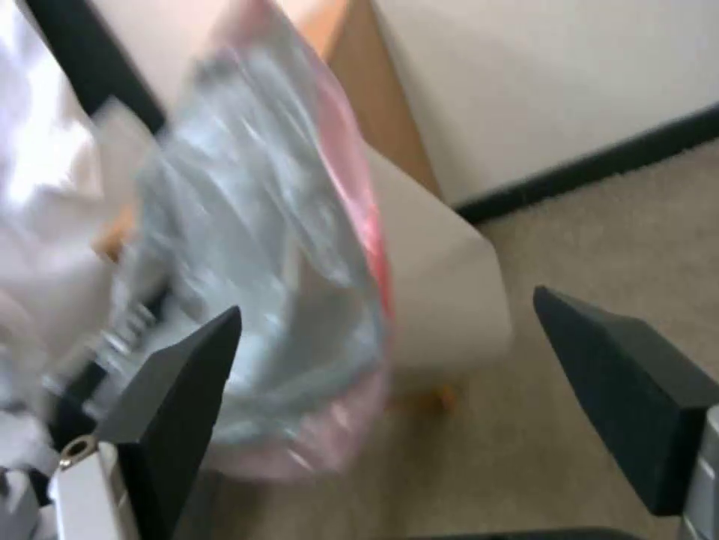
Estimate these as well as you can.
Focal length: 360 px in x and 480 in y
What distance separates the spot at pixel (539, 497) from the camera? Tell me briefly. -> Roughly 48.6cm from the viewpoint.
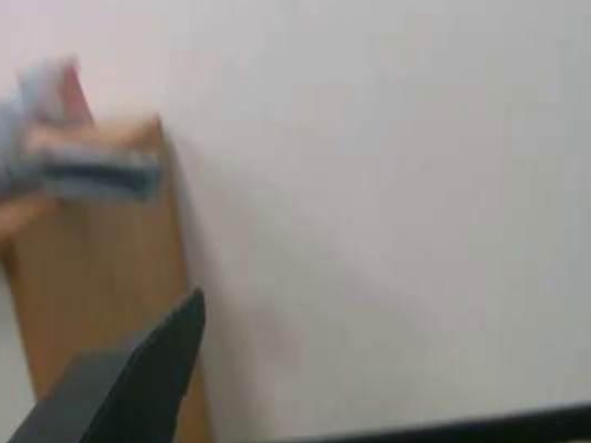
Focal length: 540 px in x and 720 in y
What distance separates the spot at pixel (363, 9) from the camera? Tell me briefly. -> Roughly 66.5cm from the viewpoint.
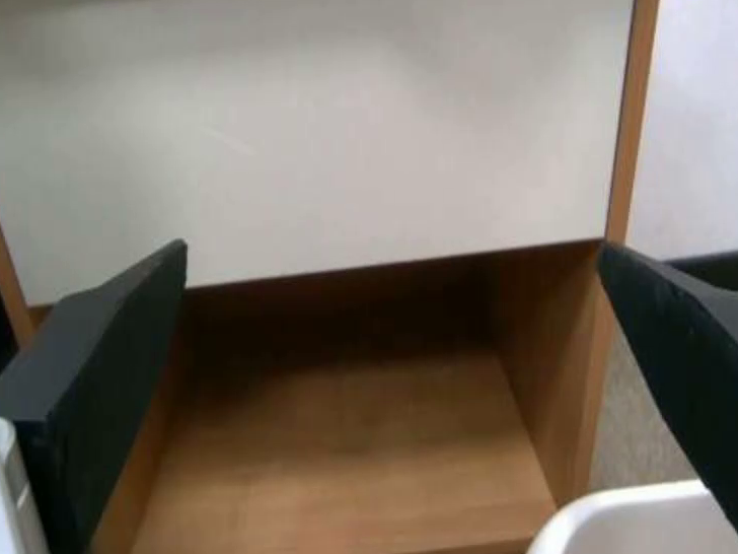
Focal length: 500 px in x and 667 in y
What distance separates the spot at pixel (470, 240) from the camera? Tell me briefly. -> Roughly 29.4cm from the viewpoint.
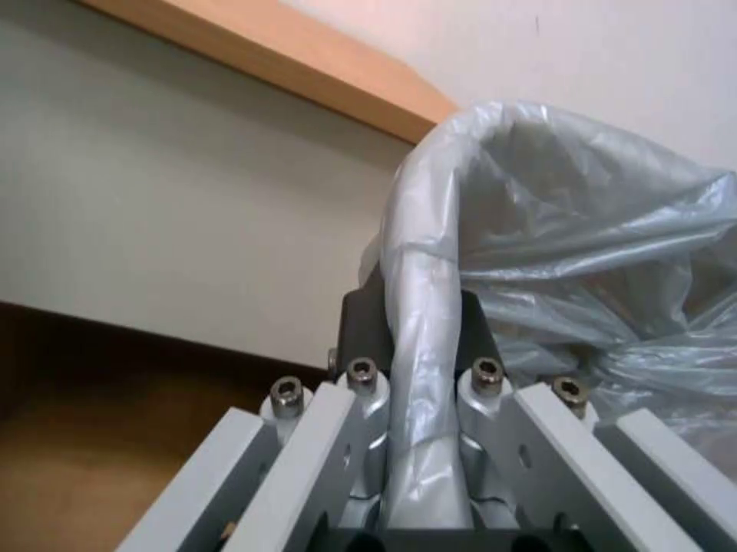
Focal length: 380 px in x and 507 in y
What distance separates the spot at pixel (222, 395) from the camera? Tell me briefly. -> Roughly 50.9cm from the viewpoint.
